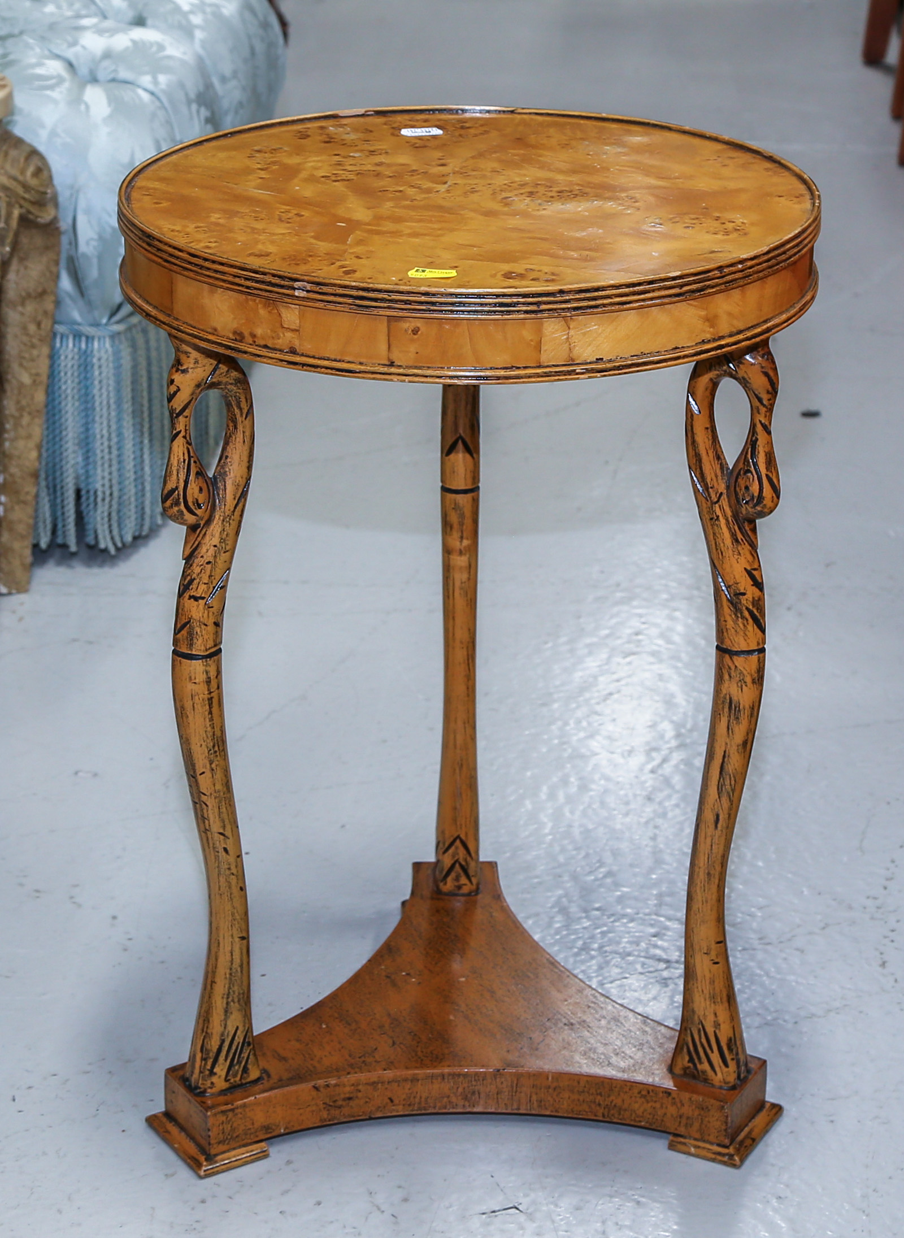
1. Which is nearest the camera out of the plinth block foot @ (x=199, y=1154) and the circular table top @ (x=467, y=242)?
I'd say the circular table top.
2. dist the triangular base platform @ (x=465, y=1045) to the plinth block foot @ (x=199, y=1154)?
It's about 20.3 centimetres.
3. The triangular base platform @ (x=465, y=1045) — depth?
I'd estimate 171.5 centimetres.
